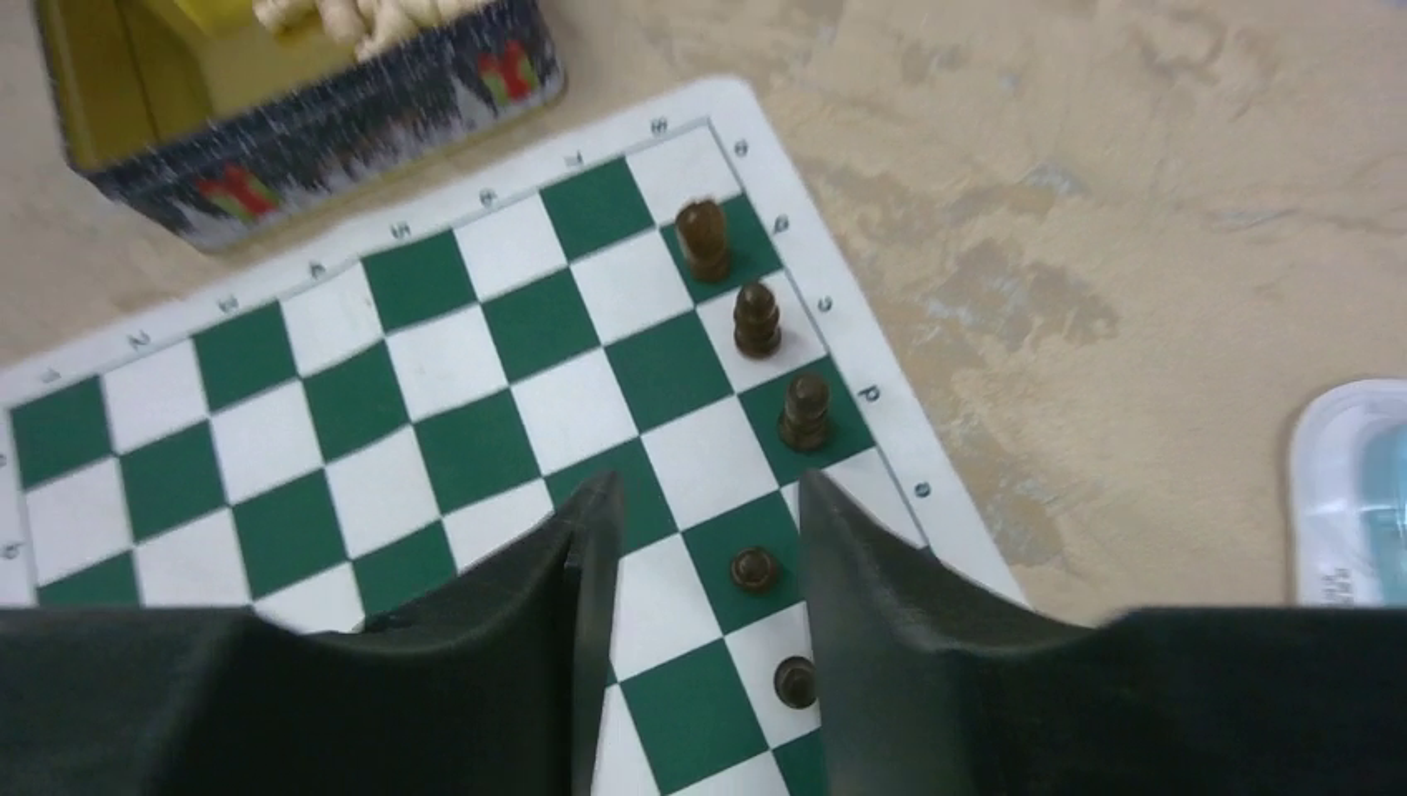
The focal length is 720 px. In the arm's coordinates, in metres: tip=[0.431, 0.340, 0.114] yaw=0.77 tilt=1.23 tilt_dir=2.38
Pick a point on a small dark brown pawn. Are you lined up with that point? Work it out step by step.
Small dark brown pawn: pixel (793, 680)
Where the gripper would land if it went straight down: (739, 549)
Error right in the picture ≈ 0.017 m
Error up in the picture ≈ -0.041 m
Picture right, in the arm's axes = (cos(yaw), sin(yaw)) = (cos(0.77), sin(0.77)) = (0.718, 0.696)
Picture up, in the arm's axes = (-sin(yaw), cos(yaw)) = (-0.696, 0.718)
Move = error right × picture right + error up × picture up = 0.017 × (0.718, 0.696) + (-0.041) × (-0.696, 0.718) = (0.041, -0.018) m
Goal = tip + move = (0.431, 0.340) + (0.041, -0.018) = (0.472, 0.322) m
Length of the move = √(0.041² + (-0.018)²) = 0.045 m
Lined up (within 0.02 m)? 0.045 ≥ 0.02, so no
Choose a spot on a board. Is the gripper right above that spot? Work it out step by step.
Board: pixel (281, 448)
Where the gripper would land if it went straight down: (739, 549)
Error right in the picture ≈ -0.167 m
Error up in the picture ≈ 0.037 m
Picture right, in the arm's axes = (cos(yaw), sin(yaw)) = (cos(0.77), sin(0.77)) = (0.718, 0.696)
Picture up, in the arm's axes = (-sin(yaw), cos(yaw)) = (-0.696, 0.718)
Move = error right × picture right + error up × picture up = -0.167 × (0.718, 0.696) + 0.037 × (-0.696, 0.718) = (-0.146, -0.090) m
Goal = tip + move = (0.431, 0.340) + (-0.146, -0.090) = (0.285, 0.250) m
Length of the move = √((-0.146)² + (-0.090)²) = 0.172 m
Lined up (within 0.02 m)? 0.172 ≥ 0.02, so no
